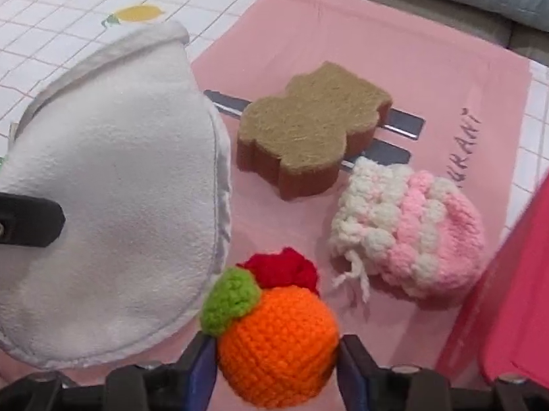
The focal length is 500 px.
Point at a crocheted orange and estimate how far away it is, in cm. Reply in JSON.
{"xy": [273, 327], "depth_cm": 13.2}
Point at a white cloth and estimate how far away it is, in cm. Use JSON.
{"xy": [123, 141], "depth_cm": 17.4}
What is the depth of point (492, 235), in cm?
32.7
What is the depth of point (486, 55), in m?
0.459
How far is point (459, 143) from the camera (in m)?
0.377
